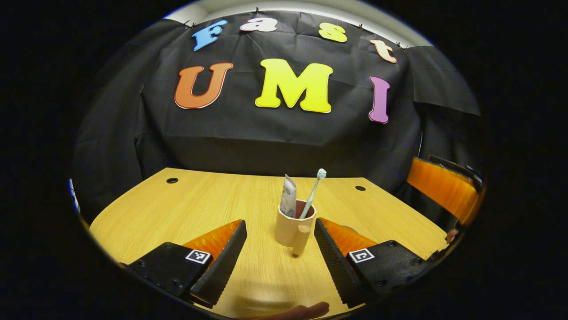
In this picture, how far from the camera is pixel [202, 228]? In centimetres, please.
Roughly 24.6 centimetres.
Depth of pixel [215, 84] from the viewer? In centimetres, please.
Approximately 48.1 centimetres.
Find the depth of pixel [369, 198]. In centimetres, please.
The depth is 45.1 centimetres.
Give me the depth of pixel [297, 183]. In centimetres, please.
It's 56.4 centimetres away.
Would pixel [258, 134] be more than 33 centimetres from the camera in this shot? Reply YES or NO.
YES
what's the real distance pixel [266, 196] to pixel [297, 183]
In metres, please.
About 0.173 metres.
